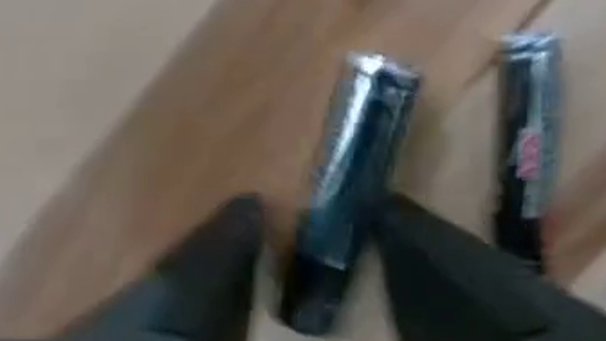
[request] Looking at this photo, is the spot at pixel (206,323) or the silvery battery seen at (348,152) farther from where the picture was taken?
[reply] The silvery battery seen at (348,152) is deeper.
[request] Find the distance between the spot at pixel (237,300) and the camera. I need it in cm.
[reply] Roughly 8.0cm from the viewpoint.
[request] Depth of the spot at pixel (314,248) from the viewer, in cm?
[reply] Depth: 9.8cm.
[request] How far away does the spot at pixel (276,60) sit from the point where this was shot, in cm?
[reply] It's roughly 9.1cm from the lens.
[request] Compute the depth of the spot at pixel (599,91) in camera coordinates. I need it in cm.
[reply] Close to 9.7cm.
[request] depth of the spot at pixel (502,239)
I need it in cm.
[reply] I'd estimate 10.2cm.
[request] Distance, the silvery battery seen at (348,152) to the spot at pixel (266,13), in cm?
[reply] Roughly 2.6cm in a straight line.
